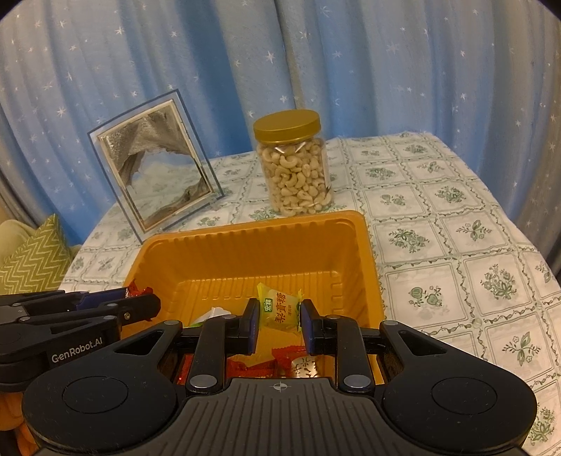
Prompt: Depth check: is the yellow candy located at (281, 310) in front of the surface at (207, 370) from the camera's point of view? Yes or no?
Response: no

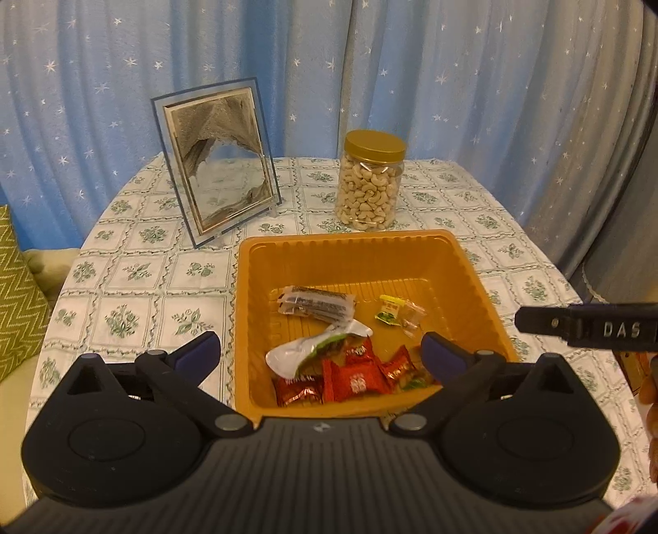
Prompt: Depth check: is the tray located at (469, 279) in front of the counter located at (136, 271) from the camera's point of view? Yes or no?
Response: yes

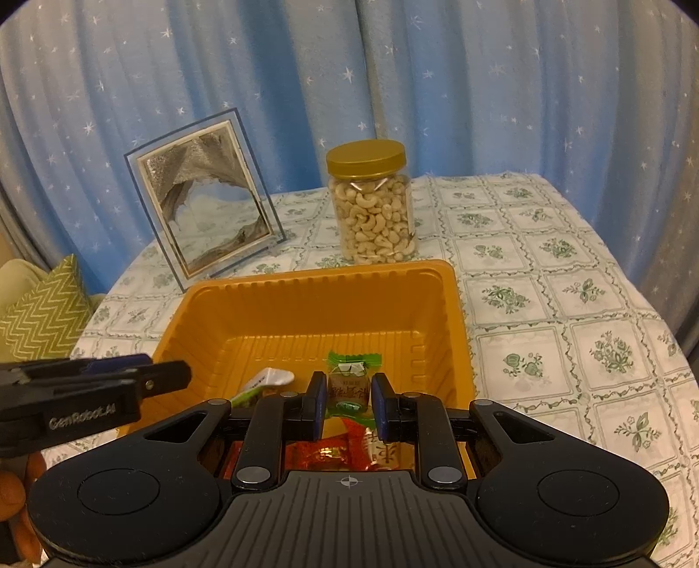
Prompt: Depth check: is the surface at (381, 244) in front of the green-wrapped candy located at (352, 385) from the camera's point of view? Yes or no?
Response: no

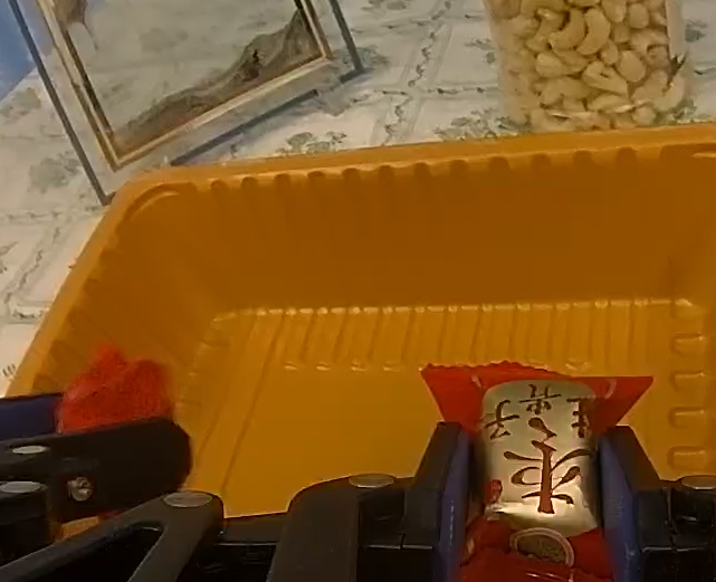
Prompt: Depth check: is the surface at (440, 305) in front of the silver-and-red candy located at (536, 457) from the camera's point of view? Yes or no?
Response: no

